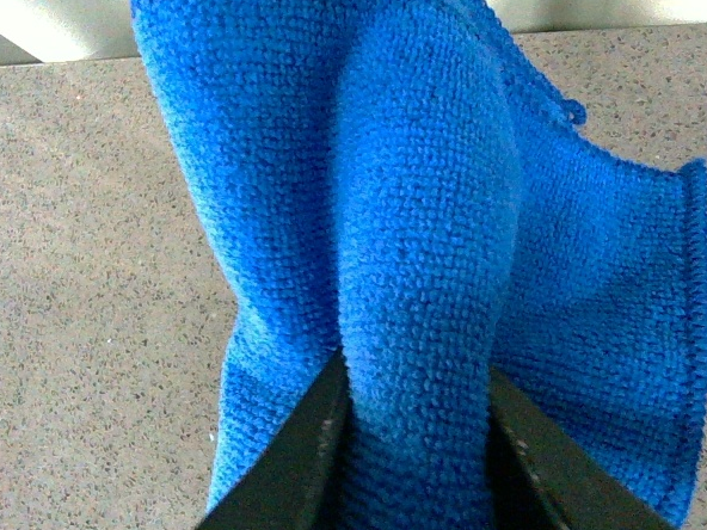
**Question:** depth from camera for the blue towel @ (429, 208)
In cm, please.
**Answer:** About 7.7 cm

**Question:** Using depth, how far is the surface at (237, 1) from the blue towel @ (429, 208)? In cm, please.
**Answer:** About 4.8 cm

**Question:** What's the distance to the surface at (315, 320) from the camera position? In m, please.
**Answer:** About 0.098 m

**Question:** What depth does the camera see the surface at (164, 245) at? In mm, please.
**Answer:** About 293 mm

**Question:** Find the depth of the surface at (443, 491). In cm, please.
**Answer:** About 6.9 cm

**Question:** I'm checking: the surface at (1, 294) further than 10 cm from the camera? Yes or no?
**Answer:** Yes

